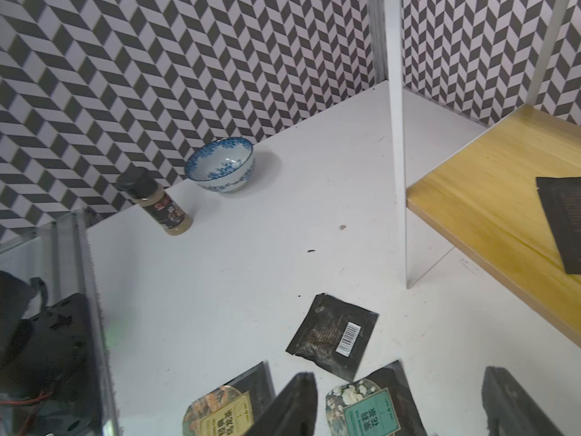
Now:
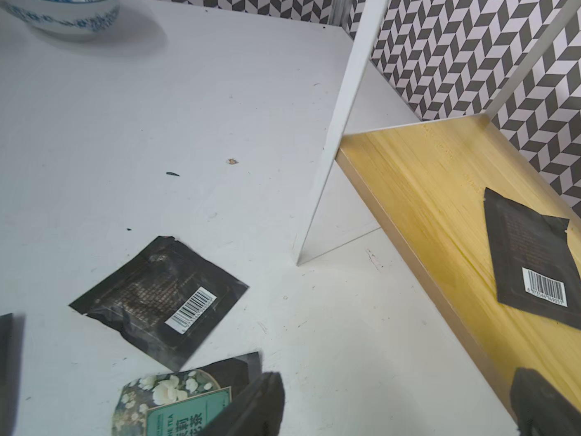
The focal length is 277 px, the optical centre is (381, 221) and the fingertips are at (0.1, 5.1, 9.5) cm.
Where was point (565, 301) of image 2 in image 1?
out of view
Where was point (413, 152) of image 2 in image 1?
[463, 176]
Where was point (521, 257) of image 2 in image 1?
out of view
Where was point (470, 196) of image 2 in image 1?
[524, 191]
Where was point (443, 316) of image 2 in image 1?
[521, 299]
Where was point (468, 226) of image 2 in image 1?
[526, 217]
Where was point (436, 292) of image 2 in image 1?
[507, 281]
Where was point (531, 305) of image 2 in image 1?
out of view
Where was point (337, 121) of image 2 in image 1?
[398, 179]
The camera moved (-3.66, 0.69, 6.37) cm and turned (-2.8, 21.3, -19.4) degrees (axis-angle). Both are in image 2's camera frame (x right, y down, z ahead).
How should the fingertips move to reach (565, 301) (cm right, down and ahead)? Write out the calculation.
In image 1: out of view, so can't triangulate
Depth ≈ 18.7 cm
Right of the camera ≈ 12.4 cm
Down from the camera ≈ 5.0 cm
From the fingertips = (right, down, depth) - fingertips = (12.4, 5.0, 18.7) - (0.1, 5.1, 9.5) = (12.3, -0.1, 9.2) cm
Between the fingers? no
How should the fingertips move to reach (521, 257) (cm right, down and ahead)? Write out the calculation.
In image 1: out of view, so can't triangulate
Depth ≈ 19.4 cm
Right of the camera ≈ 9.8 cm
Down from the camera ≈ 2.3 cm
From the fingertips = (right, down, depth) - fingertips = (9.8, 2.3, 19.4) - (0.1, 5.1, 9.5) = (9.7, -2.8, 9.9) cm
Between the fingers? no
